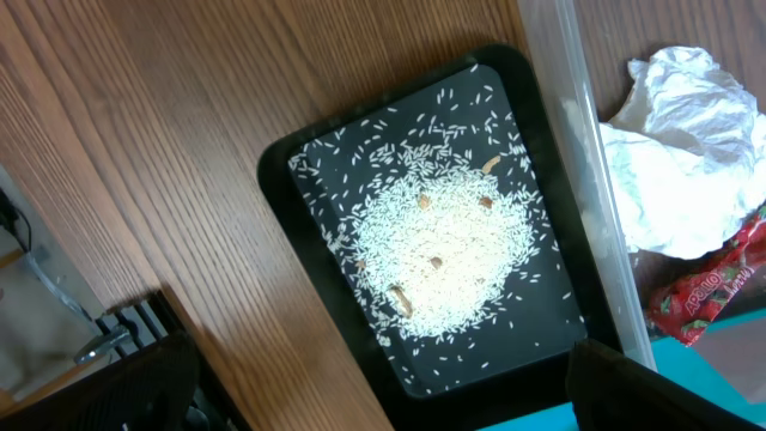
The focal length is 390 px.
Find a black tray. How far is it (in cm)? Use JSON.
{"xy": [485, 400], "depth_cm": 33.5}
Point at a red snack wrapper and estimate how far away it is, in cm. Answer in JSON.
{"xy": [689, 301], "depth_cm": 27.0}
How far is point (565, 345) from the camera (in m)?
0.331
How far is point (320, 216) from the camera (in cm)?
30.6
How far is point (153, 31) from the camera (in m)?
0.273
